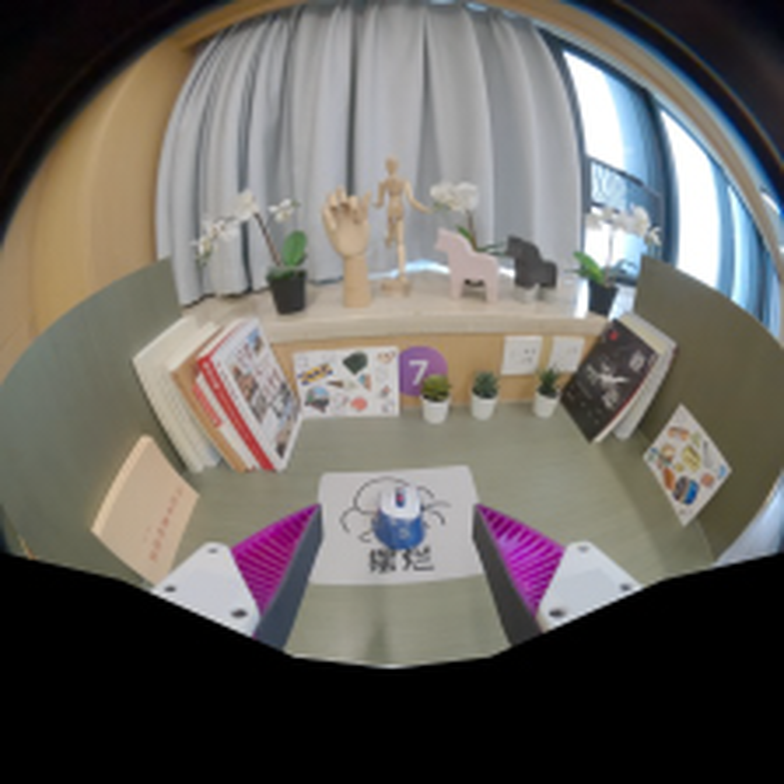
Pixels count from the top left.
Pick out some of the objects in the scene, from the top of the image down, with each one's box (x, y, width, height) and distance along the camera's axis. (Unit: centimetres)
1. wooden mannequin figure: [374, 158, 56, 136], 56.9 cm
2. white potted orchid: [430, 182, 70, 70], 56.3 cm
3. wooden hand model: [322, 189, 49, 119], 51.1 cm
4. white potted orchid: [196, 189, 112, 126], 56.1 cm
5. white potted orchid: [574, 206, 88, 109], 55.1 cm
6. pink horse figurine: [434, 228, 63, 76], 59.1 cm
7. black horse figurine: [504, 234, 52, 53], 57.5 cm
8. book: [133, 315, 84, 157], 38.8 cm
9. book: [560, 318, 98, 123], 51.7 cm
10. book: [200, 318, 101, 151], 46.6 cm
11. book: [168, 326, 88, 146], 40.5 cm
12. sticker sheet: [294, 346, 105, 74], 62.1 cm
13. small potted plant: [532, 364, 28, 52], 59.6 cm
14. small potted plant: [472, 371, 28, 49], 60.2 cm
15. small potted plant: [420, 374, 32, 50], 61.6 cm
16. sticker sheet: [308, 466, 175, 118], 38.7 cm

